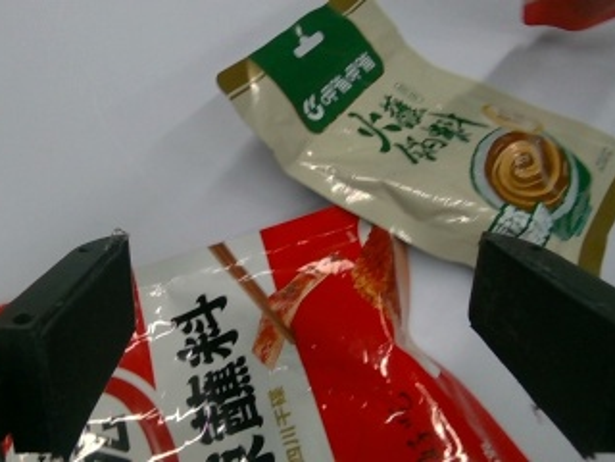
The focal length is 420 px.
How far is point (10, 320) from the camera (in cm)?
6.4
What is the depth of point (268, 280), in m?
0.169
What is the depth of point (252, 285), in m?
0.169
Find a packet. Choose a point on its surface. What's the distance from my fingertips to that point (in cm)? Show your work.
Where the fingertips would meet: pixel (293, 258), depth: about 11.4 cm
Packet: pixel (450, 162), depth: about 18.4 cm
Forward = object depth - fingertip depth = 18.4 - 11.4 = 7.0 cm
Right of the fingertips: about 7.6 cm
Down from the fingertips: about -3.8 cm
Straight-line distance = sqrt(forward^2 + right^2 + down^2) = sqrt(7.0^2 + 7.6^2 + (-3.8)^2) = 11.0 cm
